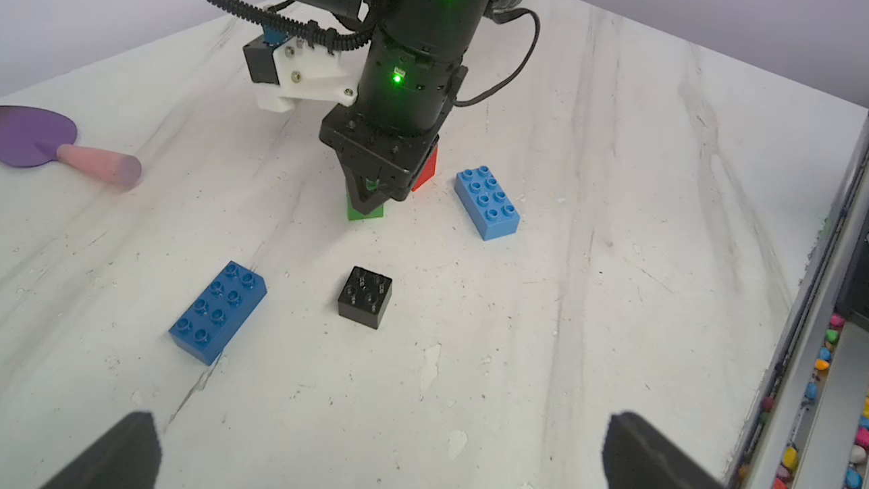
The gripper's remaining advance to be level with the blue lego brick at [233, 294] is 20.0 cm.
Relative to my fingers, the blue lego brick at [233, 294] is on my left.
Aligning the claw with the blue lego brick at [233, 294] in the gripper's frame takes 11.5 cm left and 13.2 cm down.
